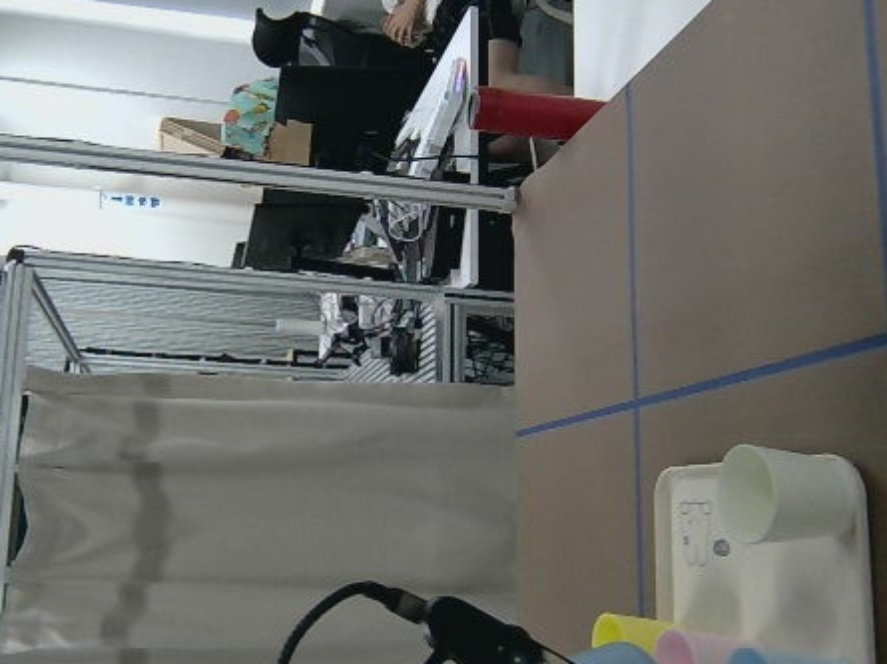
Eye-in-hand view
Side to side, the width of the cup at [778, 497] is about 2.5 inches.
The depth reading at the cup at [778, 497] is 26.8 inches.
